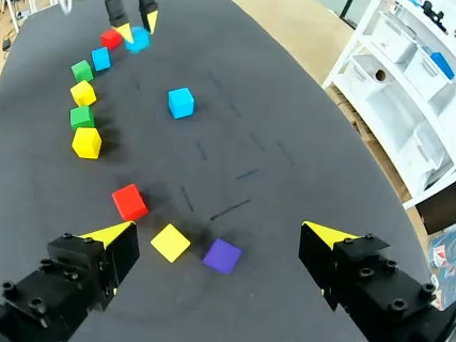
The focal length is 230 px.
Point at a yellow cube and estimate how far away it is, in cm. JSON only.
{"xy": [169, 242], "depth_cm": 21.2}
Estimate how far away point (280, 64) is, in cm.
45.3
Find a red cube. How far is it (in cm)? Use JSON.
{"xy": [128, 201], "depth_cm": 22.6}
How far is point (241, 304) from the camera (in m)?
0.214
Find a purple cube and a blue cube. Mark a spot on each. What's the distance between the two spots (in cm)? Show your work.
Purple cube: pixel (223, 254), depth ≈ 21.5 cm
Blue cube: pixel (181, 99), depth ≈ 31.3 cm
Offset across the image ≈ 18.9 cm
Depth offset = 31.3 − 21.5 = 9.8 cm
Total distance = √(offset across the image² + depth offset²) = √(18.9² + 9.8²) = 21.3 cm
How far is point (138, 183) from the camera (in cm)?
26.8
